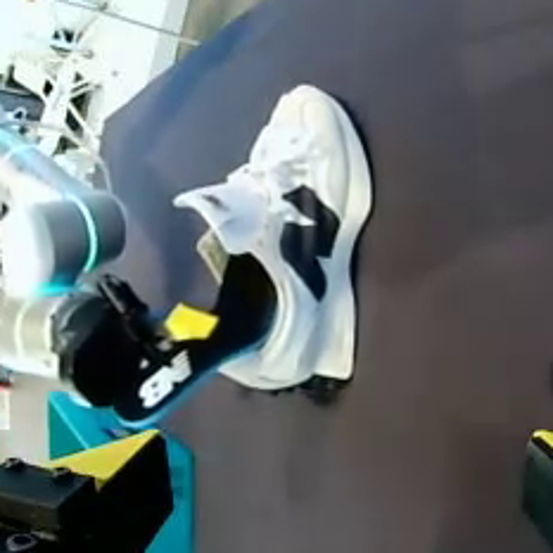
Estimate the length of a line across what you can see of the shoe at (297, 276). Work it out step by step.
Physical size: about 22.1 cm
Endpoints: (258, 137), (325, 375)
Size in pixels = sqrt((325 - 258)^2 + (375 - 137)^2) = 247 px
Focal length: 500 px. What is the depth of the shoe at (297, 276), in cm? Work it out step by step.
Distance = focal length * physical size / size in pixels = 500 * 22.1 / 247 = 44.7 cm
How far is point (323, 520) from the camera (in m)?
0.45
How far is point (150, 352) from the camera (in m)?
0.44
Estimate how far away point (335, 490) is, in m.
0.44
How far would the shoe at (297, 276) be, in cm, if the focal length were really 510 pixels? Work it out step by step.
Distance = focal length * physical size / size in pixels = 510 * 22.1 / 247 = 45.6 cm
